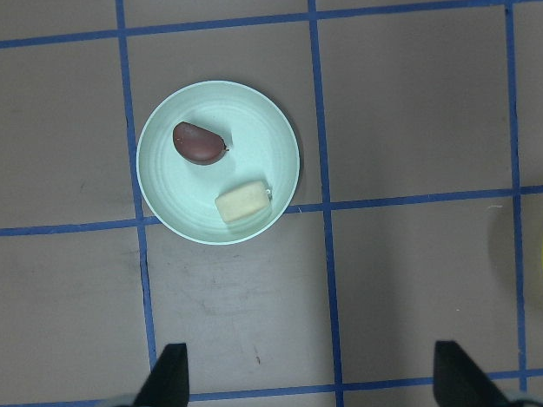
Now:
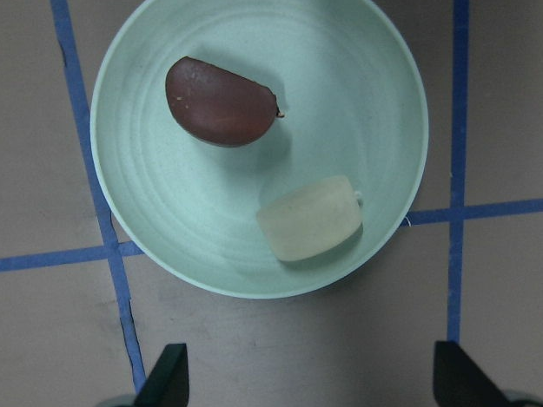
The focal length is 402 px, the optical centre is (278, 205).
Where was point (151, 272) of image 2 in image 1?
[159, 235]
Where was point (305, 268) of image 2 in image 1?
[241, 232]
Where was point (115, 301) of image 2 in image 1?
[138, 251]
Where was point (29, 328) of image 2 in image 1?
[89, 266]
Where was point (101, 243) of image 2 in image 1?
[134, 217]
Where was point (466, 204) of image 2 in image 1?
[331, 201]
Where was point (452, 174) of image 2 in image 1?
[321, 184]
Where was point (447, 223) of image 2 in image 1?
[322, 211]
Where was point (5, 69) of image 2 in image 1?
[98, 127]
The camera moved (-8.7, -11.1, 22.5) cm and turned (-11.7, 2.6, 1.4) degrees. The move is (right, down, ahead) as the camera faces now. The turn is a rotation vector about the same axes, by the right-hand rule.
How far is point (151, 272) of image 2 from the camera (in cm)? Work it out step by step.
Match in image 1: (159, 235)
Lens distortion: small
With the camera's turn undone = (159, 235) rotated by (11.7, -2.6, -1.4) degrees = (138, 156)
Parallax in y = 156 - 272 = -116 px
Pixels from centre = 156 - 205 = -49 px
Depth = (focal length * move down - pixels from centre * move ahead) / parallax = (402 * (-11.1) - (-49) * 22.5) / (-116) = (-4462.2 - (-1102.5)) / (-116) = -3359.7 / (-116) = 29.0 cm
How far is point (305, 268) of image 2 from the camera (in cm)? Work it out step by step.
Match in image 1: (241, 232)
Lens distortion: small
With the camera's turn undone = (241, 232) rotated by (11.7, -2.6, -1.4) degrees = (222, 151)
Parallax in y = 151 - 268 = -117 px
Pixels from centre = 151 - 205 = -54 px
Depth = (focal length * move down - pixels from centre * move ahead) / parallax = (402 * (-11.1) - (-54) * 22.5) / (-117) = (-4462.2 - (-1215)) / (-117) = -3247.2 / (-117) = 27.8 cm
